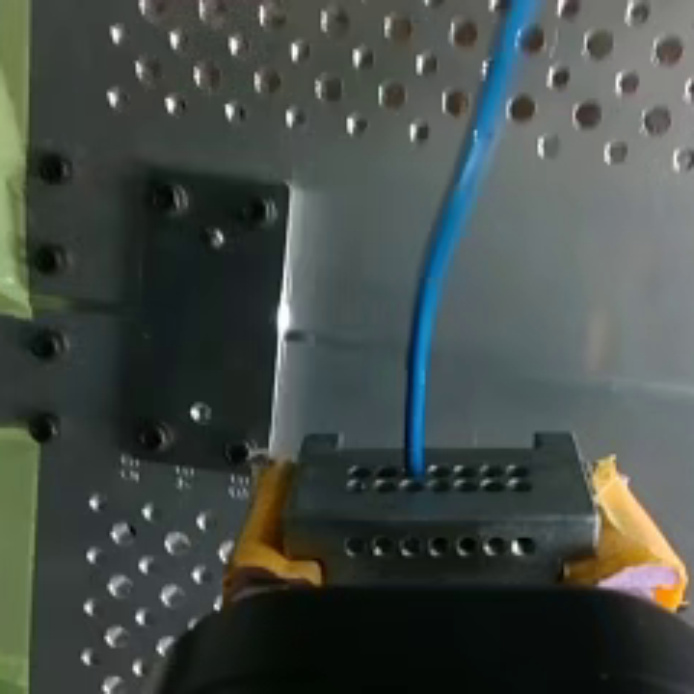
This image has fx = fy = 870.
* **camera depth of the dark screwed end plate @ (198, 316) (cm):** 28.8
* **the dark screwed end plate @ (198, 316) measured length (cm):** 9.6
